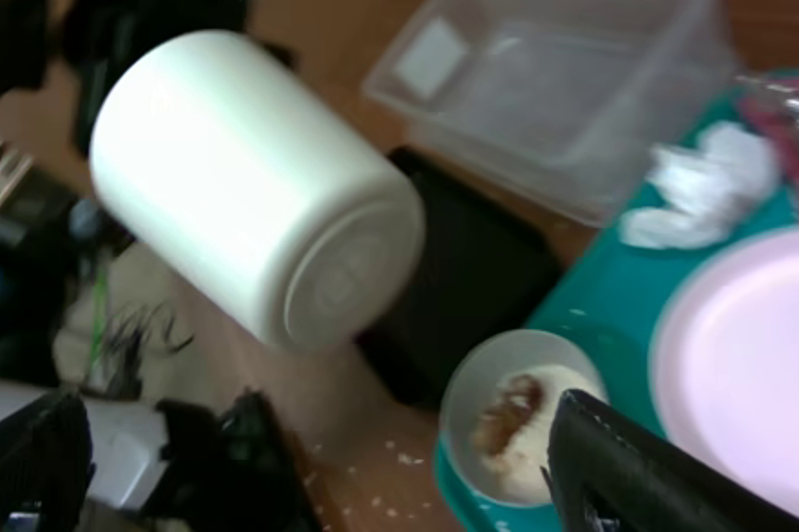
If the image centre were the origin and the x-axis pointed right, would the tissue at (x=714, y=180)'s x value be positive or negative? positive
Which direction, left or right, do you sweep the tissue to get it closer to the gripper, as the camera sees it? left
